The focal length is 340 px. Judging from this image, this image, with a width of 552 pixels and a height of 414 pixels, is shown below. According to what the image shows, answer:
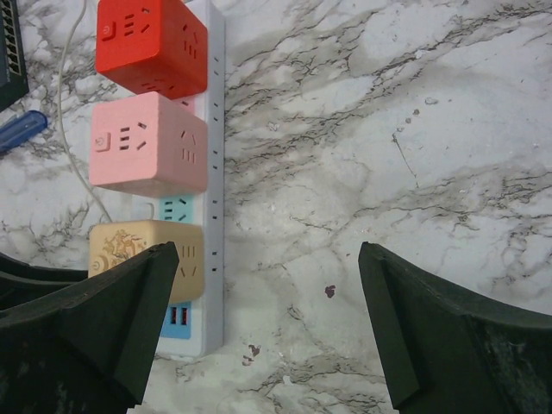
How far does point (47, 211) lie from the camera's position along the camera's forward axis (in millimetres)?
382

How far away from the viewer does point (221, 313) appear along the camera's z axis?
0.908 ft

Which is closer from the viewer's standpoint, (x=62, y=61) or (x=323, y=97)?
(x=323, y=97)

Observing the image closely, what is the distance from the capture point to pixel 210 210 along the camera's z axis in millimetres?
269

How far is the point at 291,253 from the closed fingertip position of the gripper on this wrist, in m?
0.120

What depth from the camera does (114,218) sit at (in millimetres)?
341

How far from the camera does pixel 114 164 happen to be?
8.84 inches

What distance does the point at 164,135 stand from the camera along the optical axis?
0.725 feet

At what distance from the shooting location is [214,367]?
281mm

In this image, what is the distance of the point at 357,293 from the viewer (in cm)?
24.5

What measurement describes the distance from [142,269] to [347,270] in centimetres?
16.5

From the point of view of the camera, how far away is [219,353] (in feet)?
0.919

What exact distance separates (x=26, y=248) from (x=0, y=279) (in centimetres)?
21.5

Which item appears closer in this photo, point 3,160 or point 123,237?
point 123,237

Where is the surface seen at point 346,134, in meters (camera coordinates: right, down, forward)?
(0.052, -0.057, 0.261)

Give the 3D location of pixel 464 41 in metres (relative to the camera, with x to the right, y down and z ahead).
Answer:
(0.132, -0.119, 0.237)

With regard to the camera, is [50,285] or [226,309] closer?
[50,285]

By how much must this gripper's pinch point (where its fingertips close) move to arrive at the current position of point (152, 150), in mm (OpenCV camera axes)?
(-75, -57, 66)

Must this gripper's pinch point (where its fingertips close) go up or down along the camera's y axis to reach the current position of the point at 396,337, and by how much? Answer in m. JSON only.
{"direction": "down", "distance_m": 0.021}

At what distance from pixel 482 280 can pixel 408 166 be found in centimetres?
8.9

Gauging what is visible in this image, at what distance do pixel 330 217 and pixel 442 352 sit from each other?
0.185 meters

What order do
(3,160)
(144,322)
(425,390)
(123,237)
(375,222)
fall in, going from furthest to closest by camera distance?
1. (3,160)
2. (375,222)
3. (123,237)
4. (144,322)
5. (425,390)

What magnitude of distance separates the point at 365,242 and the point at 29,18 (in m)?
0.534

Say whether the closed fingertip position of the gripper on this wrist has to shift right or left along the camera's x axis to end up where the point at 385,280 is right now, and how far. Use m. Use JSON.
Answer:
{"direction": "right", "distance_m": 0.042}

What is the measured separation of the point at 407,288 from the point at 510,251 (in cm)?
16.1

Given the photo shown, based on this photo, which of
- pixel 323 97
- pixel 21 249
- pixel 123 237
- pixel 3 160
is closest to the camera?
pixel 123 237

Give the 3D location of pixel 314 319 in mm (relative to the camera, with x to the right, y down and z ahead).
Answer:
(27, 83, 254)
